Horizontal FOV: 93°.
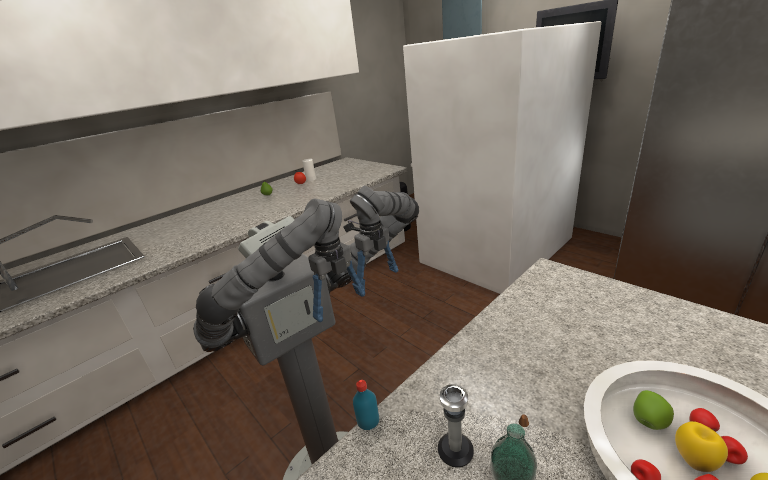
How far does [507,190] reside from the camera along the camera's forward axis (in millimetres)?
2717

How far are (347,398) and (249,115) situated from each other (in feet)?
8.997

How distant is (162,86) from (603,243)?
4.064m

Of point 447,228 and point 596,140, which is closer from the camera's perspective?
point 447,228

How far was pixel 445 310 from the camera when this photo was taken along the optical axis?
3060 millimetres

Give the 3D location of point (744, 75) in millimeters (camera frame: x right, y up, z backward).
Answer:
(1915, 874, -1942)

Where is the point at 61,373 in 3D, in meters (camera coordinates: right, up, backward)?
(-1.927, -0.798, -2.184)

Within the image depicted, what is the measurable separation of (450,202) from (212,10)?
7.370 ft

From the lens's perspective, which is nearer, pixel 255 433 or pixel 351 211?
pixel 255 433

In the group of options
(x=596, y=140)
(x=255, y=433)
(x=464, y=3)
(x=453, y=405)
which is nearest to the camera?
(x=453, y=405)

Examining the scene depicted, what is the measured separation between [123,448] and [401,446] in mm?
2129

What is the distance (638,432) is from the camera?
3.302ft

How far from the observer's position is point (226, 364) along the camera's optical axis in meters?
2.778

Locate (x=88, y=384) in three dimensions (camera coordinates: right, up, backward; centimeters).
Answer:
(-185.6, -90.8, -229.7)

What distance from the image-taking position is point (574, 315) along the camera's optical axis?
4.801 ft

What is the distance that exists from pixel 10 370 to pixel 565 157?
4.094m

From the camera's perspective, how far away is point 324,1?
3.045 m

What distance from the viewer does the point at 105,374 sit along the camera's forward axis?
2.349 meters

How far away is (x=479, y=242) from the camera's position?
310.4 cm

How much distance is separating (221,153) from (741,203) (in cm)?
391.4

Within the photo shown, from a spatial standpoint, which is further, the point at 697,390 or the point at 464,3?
the point at 464,3

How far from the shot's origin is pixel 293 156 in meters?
3.990

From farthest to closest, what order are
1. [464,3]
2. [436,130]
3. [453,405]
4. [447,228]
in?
[464,3] → [447,228] → [436,130] → [453,405]
